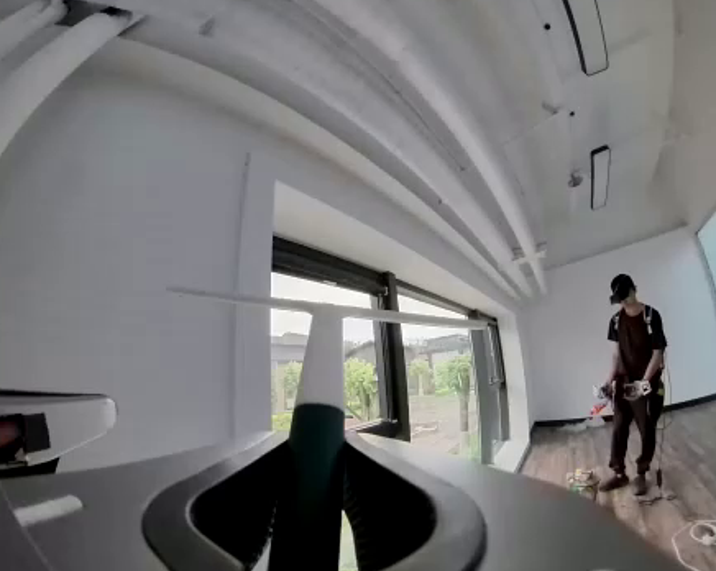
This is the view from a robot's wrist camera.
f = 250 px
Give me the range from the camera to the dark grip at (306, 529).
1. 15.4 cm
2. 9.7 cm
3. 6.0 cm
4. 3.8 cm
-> 3. 6.0 cm
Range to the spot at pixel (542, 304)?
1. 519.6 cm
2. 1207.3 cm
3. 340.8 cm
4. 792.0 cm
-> 3. 340.8 cm
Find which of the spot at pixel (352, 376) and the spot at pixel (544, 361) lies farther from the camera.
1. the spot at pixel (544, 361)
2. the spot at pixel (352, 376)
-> 1. the spot at pixel (544, 361)
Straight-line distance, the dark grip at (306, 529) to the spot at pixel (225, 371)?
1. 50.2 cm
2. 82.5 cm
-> 1. 50.2 cm
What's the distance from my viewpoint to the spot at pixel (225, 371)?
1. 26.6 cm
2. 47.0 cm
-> 2. 47.0 cm
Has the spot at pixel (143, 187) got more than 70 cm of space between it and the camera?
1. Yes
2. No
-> 2. No
